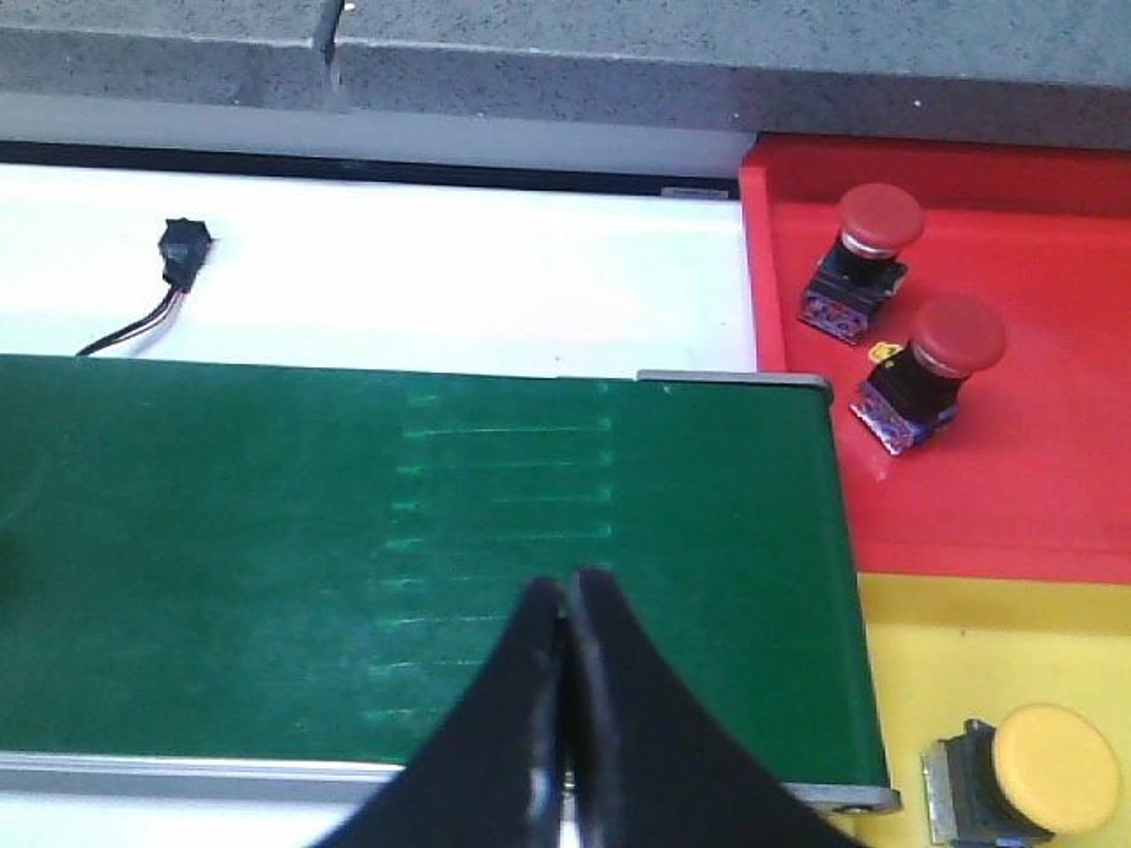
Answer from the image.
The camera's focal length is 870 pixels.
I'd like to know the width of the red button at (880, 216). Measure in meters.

Somewhere near 0.03 m.

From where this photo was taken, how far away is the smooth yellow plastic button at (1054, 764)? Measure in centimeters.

Its depth is about 27 cm.

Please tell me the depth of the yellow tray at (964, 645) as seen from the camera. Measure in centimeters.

Estimated at 36 cm.

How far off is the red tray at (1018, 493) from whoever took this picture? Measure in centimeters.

Around 40 cm.

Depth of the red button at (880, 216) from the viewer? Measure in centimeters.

About 39 cm from the camera.

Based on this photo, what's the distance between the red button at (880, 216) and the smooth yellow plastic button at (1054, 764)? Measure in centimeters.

roughly 23 cm

